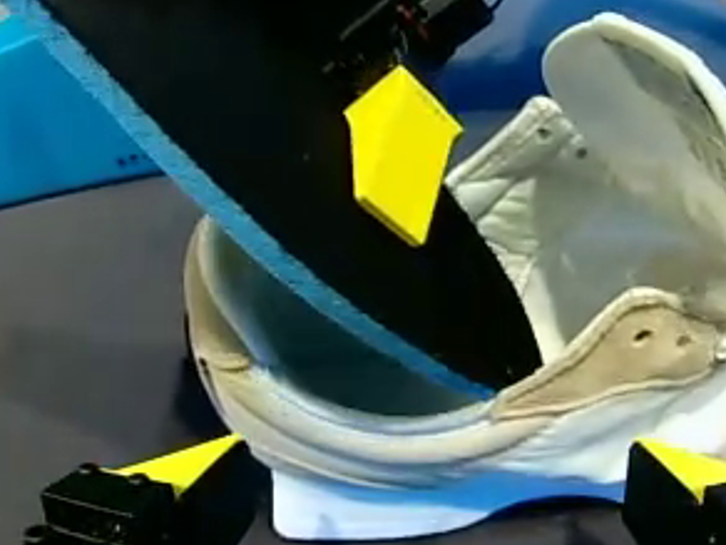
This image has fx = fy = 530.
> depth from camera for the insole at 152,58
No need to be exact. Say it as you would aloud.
eighty-two millimetres
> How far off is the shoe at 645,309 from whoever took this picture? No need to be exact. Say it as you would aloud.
one hundred five millimetres
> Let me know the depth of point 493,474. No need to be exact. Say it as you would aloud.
one hundred thirty-eight millimetres
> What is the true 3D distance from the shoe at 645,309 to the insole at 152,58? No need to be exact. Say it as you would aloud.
one hundred thirteen millimetres
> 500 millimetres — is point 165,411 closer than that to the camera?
yep
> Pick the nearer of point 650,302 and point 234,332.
point 650,302
